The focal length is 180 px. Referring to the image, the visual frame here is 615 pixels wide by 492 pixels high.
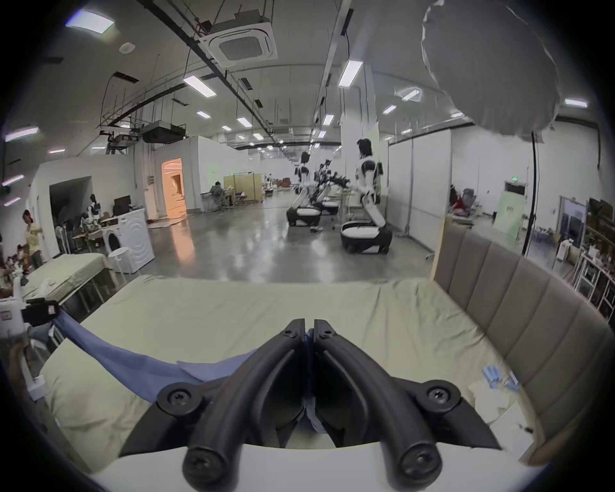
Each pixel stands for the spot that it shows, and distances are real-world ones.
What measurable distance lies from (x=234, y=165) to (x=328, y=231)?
252.35 inches

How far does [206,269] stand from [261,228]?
1955mm

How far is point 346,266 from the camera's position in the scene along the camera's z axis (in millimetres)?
2137

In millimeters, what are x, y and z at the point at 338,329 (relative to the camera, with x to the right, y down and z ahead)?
(114, 308, 625)

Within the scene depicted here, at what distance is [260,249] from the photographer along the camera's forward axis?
2.79m

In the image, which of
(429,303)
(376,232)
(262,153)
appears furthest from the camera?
(262,153)

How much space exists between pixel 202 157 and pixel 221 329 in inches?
297.84

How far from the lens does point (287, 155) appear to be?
6935 mm

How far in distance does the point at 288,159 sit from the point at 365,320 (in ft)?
24.65

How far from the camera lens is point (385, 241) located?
7.630 feet

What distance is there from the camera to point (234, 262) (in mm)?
2356

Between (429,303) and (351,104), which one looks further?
(351,104)

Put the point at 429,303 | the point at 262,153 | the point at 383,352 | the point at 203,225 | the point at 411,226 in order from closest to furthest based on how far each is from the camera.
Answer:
the point at 383,352
the point at 429,303
the point at 411,226
the point at 203,225
the point at 262,153

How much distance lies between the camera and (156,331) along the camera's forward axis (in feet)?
1.75

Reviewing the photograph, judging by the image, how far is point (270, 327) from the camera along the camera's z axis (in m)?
0.64

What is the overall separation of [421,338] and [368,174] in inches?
78.38

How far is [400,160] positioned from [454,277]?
10.323ft

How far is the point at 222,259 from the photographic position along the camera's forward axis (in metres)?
2.43

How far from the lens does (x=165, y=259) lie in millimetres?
2409

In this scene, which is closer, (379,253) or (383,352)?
(383,352)

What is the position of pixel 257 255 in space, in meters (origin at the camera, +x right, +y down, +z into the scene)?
(-0.718, 0.125, 2.572)

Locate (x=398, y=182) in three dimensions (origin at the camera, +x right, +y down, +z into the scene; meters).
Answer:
(1.836, -1.291, 3.225)

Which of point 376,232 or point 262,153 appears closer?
point 376,232
